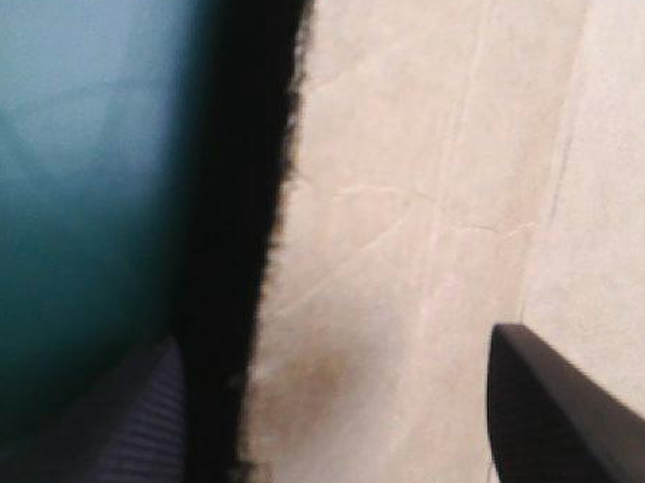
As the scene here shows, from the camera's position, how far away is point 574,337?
21.4 centimetres

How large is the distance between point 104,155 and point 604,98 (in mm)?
136

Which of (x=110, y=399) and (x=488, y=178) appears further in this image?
(x=488, y=178)

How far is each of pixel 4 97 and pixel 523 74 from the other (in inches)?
4.47

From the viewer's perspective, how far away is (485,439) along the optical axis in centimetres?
20.1

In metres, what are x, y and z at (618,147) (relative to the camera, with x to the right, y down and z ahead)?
(0.085, -0.027, 0.200)

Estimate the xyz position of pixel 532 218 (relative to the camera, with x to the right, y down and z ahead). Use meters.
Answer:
(0.056, -0.006, 0.187)

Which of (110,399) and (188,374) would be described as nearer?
(110,399)

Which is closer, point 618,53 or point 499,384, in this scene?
point 499,384

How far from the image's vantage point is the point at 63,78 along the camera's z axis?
0.377 ft

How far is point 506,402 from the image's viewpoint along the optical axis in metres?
0.109

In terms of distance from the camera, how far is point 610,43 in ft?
0.609

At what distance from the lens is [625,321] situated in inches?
8.91

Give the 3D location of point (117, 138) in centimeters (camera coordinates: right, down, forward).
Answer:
(-3.6, -1.8, 12.2)

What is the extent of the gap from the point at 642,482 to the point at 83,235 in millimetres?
94

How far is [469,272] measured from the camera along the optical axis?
0.174m

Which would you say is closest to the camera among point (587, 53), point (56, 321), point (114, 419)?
point (114, 419)

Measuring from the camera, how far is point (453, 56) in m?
0.146

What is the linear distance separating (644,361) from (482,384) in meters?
0.079

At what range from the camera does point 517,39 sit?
16.0 centimetres

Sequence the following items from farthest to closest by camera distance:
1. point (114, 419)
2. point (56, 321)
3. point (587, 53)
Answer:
point (587, 53), point (56, 321), point (114, 419)

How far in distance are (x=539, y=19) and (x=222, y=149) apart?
84mm
